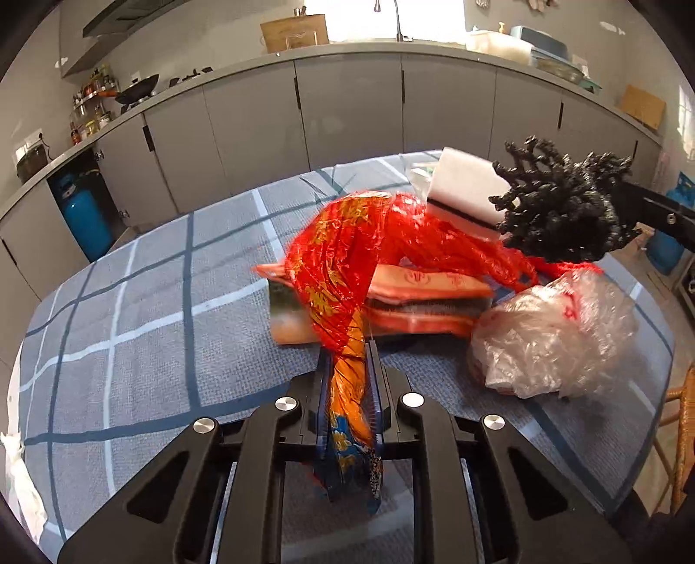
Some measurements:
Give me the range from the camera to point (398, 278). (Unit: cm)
16.3 cm
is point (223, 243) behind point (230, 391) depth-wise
Yes
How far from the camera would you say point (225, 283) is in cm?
24.3 cm
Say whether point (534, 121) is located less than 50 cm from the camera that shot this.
No
